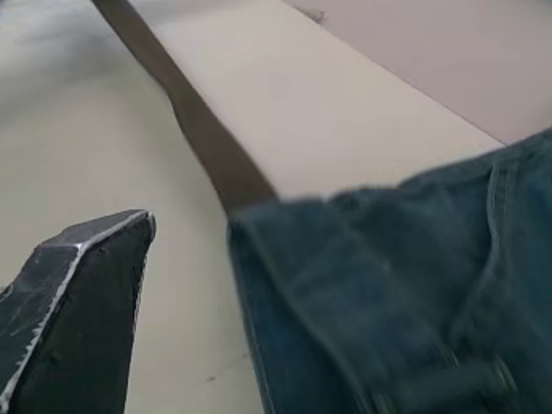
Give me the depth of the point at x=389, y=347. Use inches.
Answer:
Somewhere near 8.8 in.
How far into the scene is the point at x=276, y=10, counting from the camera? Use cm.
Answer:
Around 50.6 cm.
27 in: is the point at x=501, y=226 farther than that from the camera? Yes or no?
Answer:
No.
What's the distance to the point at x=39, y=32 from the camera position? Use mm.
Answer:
About 469 mm.
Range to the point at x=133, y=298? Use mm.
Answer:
Its depth is about 96 mm.
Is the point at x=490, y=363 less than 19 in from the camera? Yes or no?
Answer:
Yes.
